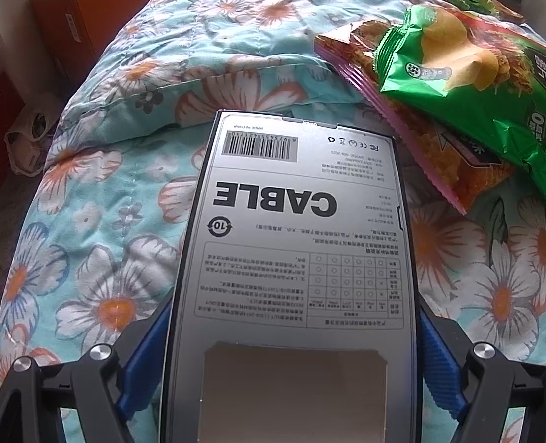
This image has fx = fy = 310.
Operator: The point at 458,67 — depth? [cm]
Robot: roughly 12.6 cm
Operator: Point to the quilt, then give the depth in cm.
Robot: 242,26, 19.7 cm
